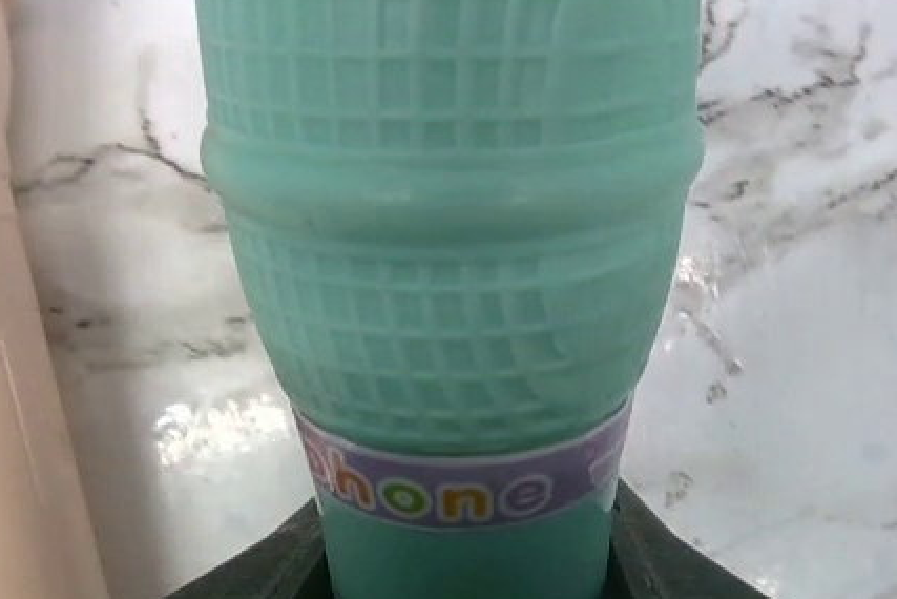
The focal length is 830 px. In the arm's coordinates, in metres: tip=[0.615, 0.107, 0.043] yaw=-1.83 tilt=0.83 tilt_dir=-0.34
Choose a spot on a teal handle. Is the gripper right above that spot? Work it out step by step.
Teal handle: pixel (448, 288)
Where the gripper would land: (482, 487)
Offset right in the image ~ -0.007 m
Offset up in the image ~ 0.030 m
Image right, in the arm's axes = (cos(yaw), sin(yaw)) = (cos(-1.83), sin(-1.83)) = (-0.256, -0.967)
Image up, in the arm's axes = (-sin(yaw), cos(yaw)) = (0.967, -0.256)
Move = offset right * image right + offset up * image up = -0.007 * (-0.256, -0.967) + 0.030 * (0.967, -0.256) = (0.031, -0.001) m
New position = tip + move = (0.615, 0.107) + (0.031, -0.001) = (0.646, 0.106) m
Distance to move = sqrt(0.031**2 + (-0.001)**2) = 0.031 m
Lined up (within 0.02 m)? 0.031 >= 0.02, so no
